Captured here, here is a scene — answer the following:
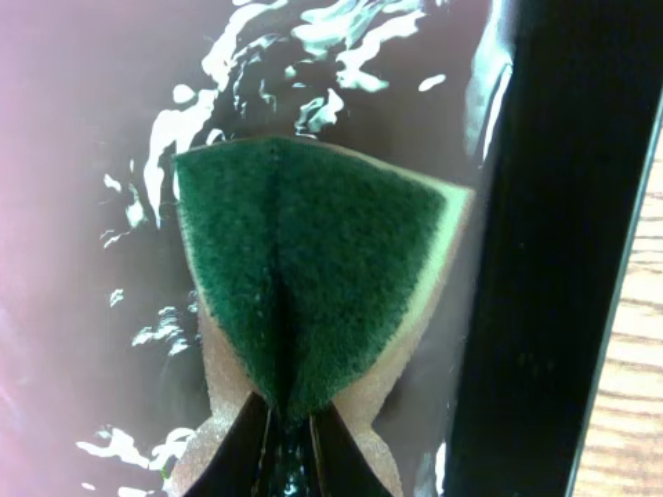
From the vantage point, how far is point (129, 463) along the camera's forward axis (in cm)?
12.7

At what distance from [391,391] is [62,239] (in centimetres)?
9.7

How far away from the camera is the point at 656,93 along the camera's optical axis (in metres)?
0.073

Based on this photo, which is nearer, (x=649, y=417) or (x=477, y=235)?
(x=477, y=235)

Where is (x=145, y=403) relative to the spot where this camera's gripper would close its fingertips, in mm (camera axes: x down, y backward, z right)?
(10, -29, -43)

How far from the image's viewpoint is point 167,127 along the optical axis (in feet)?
0.345

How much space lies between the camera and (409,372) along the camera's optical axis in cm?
12.5

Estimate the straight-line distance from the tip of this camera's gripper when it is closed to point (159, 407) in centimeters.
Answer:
5.0

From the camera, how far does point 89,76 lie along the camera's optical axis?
101 millimetres

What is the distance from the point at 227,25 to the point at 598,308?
9.6cm

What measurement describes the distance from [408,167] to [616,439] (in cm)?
10.3

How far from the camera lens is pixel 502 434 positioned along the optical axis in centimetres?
11.0

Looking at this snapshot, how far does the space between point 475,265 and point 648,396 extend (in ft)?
0.221

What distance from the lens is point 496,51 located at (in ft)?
0.351

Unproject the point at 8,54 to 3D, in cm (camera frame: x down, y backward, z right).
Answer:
(-4.6, -9.8, -7.6)

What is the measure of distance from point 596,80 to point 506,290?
4.7 centimetres

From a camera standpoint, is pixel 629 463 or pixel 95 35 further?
pixel 629 463

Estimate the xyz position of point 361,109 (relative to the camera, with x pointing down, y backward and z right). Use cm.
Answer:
(-3.3, -10.8, 0.7)

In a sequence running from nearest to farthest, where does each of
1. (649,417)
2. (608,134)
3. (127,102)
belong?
1. (608,134)
2. (127,102)
3. (649,417)

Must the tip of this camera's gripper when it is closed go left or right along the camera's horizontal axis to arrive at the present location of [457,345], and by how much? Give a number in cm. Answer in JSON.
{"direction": "right", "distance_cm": 4.3}

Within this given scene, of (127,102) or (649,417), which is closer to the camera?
(127,102)

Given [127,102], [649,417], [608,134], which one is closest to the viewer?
[608,134]

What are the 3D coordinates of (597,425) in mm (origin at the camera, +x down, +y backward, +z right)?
(52, -137, 77)

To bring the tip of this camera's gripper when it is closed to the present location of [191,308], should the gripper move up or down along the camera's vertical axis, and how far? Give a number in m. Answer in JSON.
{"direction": "up", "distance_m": 0.018}

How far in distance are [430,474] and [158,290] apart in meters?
0.094

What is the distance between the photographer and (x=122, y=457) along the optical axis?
12.7 cm

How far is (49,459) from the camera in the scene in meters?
0.125
